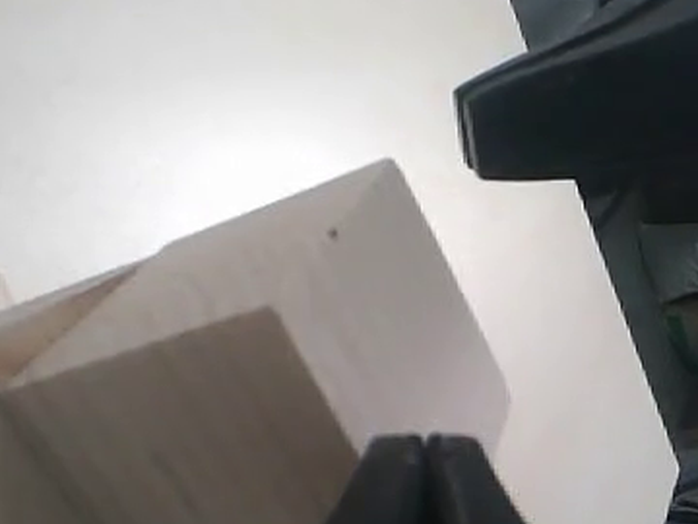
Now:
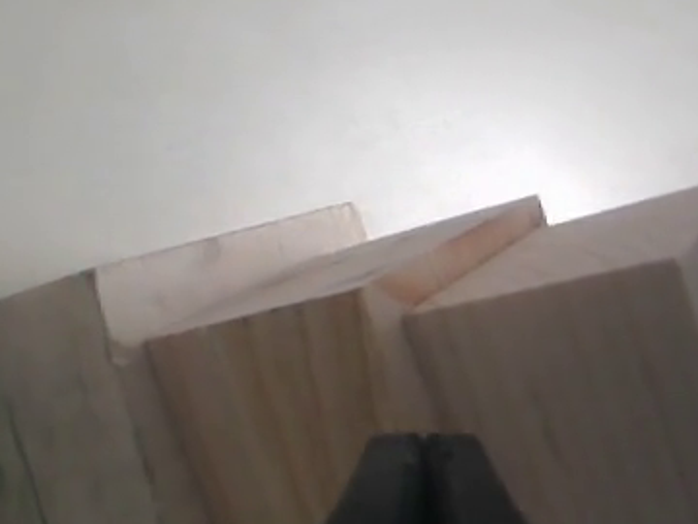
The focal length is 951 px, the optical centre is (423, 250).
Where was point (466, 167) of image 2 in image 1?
[176, 218]
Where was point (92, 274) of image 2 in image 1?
out of view
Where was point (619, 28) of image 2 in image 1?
[342, 68]
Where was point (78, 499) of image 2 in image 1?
out of view
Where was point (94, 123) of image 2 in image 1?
out of view
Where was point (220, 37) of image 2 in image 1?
out of view
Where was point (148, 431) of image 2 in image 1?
out of view
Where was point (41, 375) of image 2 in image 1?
out of view
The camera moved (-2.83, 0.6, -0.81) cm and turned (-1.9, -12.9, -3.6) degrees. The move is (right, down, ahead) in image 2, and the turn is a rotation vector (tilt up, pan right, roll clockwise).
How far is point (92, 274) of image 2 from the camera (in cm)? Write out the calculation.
Match in image 1: out of view, so can't triangulate
Depth by eye ≈ 18.6 cm
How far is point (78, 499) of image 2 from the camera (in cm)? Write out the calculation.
Match in image 1: out of view, so can't triangulate
Depth by eye ≈ 20.3 cm
